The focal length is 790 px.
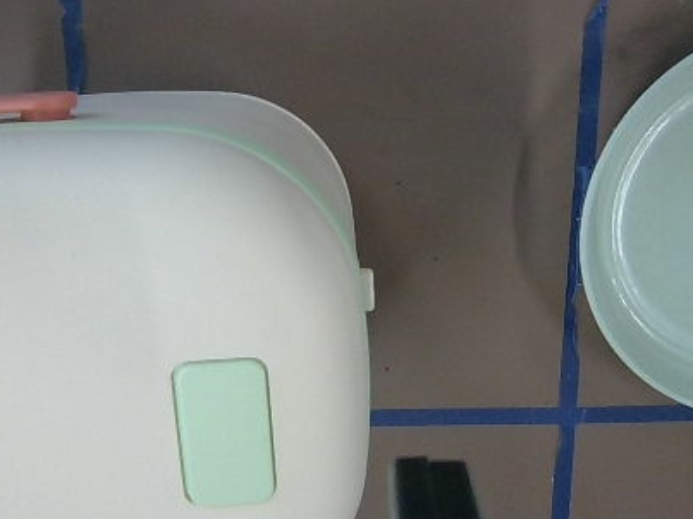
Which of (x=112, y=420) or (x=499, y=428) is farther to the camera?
(x=499, y=428)

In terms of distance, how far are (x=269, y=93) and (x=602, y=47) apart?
16.1cm

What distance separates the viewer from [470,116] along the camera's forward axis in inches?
15.00

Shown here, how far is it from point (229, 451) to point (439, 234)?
200 millimetres

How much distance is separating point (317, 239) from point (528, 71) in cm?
19.5

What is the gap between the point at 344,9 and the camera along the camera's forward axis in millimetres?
366

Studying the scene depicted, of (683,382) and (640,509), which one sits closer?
(683,382)

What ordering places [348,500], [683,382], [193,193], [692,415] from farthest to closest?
[692,415]
[683,382]
[348,500]
[193,193]

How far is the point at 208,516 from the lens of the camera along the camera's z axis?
0.237 metres

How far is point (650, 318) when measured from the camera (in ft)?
1.310

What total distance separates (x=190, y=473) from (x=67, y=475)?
35 mm

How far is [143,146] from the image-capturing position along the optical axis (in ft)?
0.723

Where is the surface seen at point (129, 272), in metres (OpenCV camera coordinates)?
(-0.058, 0.003, 0.216)

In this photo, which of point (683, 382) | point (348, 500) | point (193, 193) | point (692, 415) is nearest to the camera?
point (193, 193)

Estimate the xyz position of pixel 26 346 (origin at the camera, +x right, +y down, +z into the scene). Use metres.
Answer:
(-0.087, 0.024, 0.222)

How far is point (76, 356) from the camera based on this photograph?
0.223 meters

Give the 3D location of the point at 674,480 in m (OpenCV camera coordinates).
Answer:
(0.183, 0.123, 0.443)

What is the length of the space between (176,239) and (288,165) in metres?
0.043

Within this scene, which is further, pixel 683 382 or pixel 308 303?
pixel 683 382

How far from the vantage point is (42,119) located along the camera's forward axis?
0.241 metres

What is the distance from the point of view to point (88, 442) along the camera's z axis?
22.9 cm

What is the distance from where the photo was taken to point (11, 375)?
0.225m
